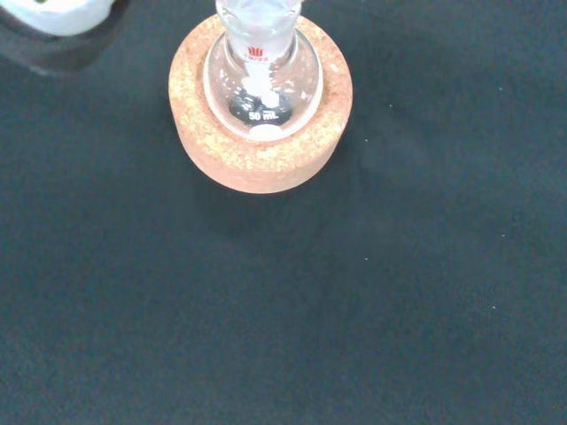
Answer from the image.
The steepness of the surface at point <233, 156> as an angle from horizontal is 8 deg.
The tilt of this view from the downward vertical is 16 deg.
